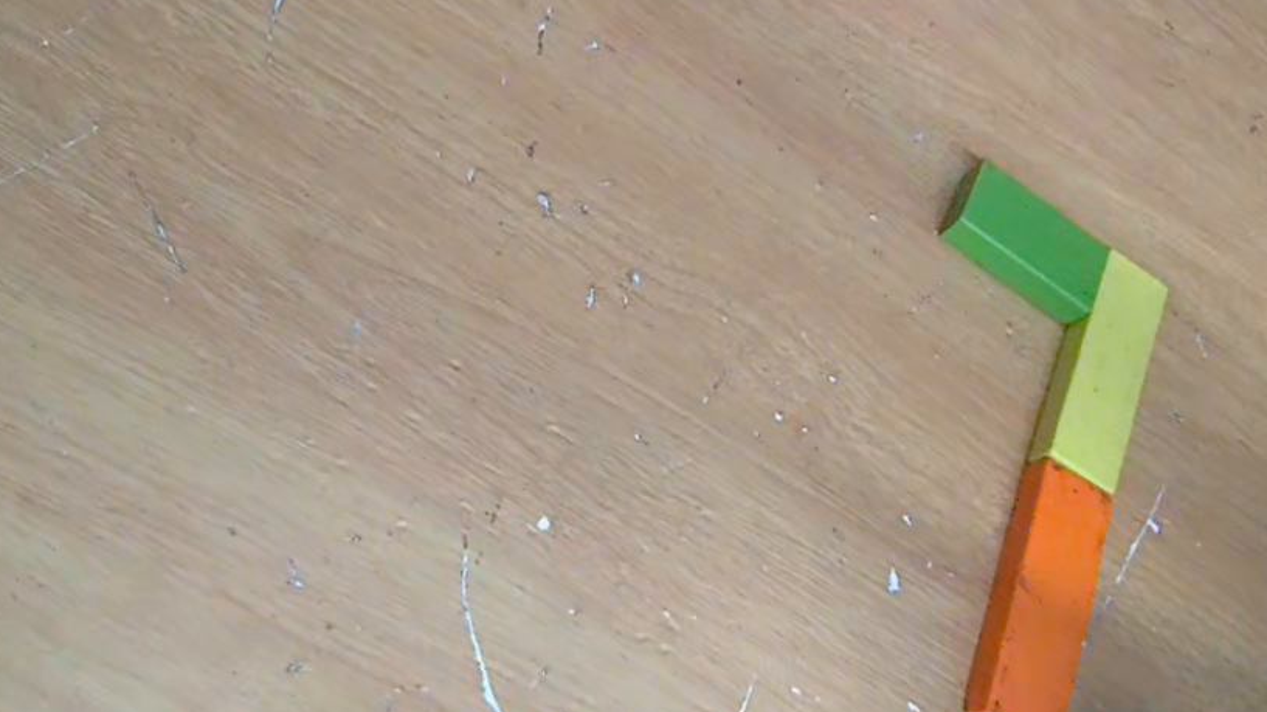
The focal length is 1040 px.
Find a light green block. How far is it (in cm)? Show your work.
Pixel: (1028, 245)
Endpoints: (959, 195), (1096, 294)
Span in the image = √((1096 − 959)² + (294 − 195)²) = 169 px
Actual span ≈ 6.3 cm
Distance = focal length × actual span ÷ span in the image = 1040 × 6.3 ÷ 169 = 38.8 cm
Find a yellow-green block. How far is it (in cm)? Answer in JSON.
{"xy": [1100, 368], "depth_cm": 38.6}
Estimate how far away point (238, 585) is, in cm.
28.3
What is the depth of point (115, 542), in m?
0.276
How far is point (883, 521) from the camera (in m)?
0.353
